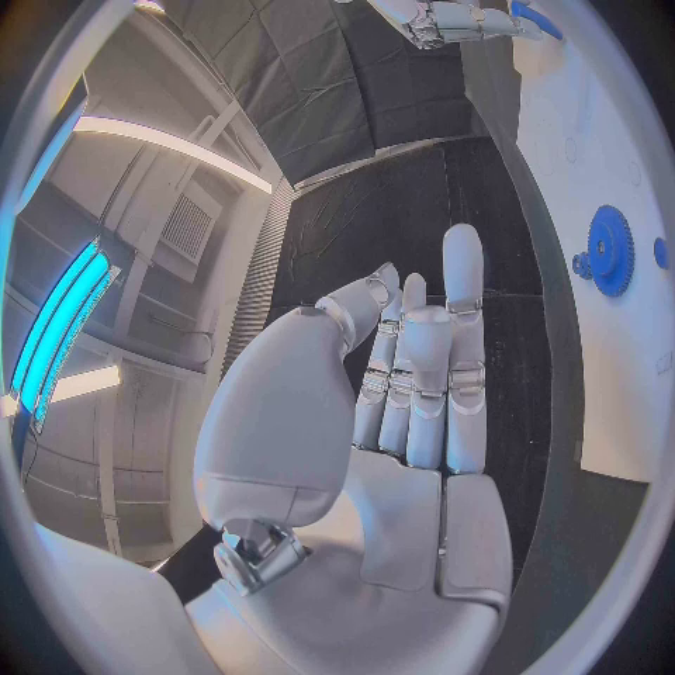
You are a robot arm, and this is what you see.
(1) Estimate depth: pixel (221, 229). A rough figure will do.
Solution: about 1.6 meters
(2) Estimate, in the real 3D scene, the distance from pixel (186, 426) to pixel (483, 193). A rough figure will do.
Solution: about 2.4 meters
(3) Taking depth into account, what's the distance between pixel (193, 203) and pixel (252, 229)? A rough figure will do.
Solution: about 0.7 meters
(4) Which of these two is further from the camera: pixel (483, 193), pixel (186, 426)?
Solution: pixel (186, 426)
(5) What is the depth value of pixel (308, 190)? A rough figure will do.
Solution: about 1.3 meters
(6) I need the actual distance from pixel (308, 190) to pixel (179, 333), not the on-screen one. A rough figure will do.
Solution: about 1.5 meters
